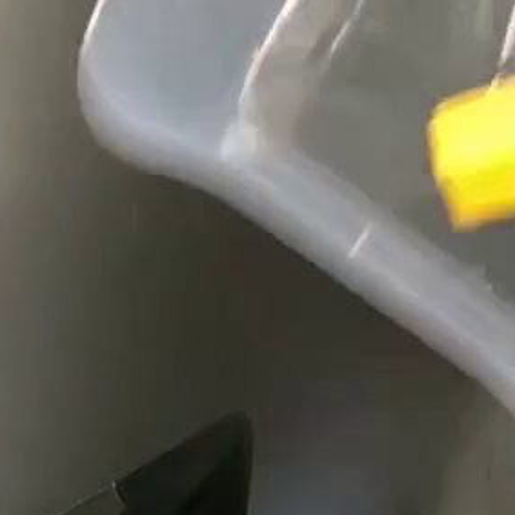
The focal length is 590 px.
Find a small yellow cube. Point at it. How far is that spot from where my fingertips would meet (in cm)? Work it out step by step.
Where the fingertips would meet: pixel (391, 437), depth ≈ 11.0 cm
Small yellow cube: pixel (486, 150), depth ≈ 19.6 cm
Ahead = object depth − fingertip depth = 19.6 − 11.0 = 8.6 cm
Right of the fingertips ≈ 4.0 cm
Down from the fingertips ≈ -8.0 cm
Distance = √(ahead² + right² + down²) = √(8.6² + 4.0² + (-8.0)²) = 12.4 cm
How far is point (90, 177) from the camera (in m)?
0.250
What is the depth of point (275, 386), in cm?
25.2
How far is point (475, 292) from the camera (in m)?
0.219
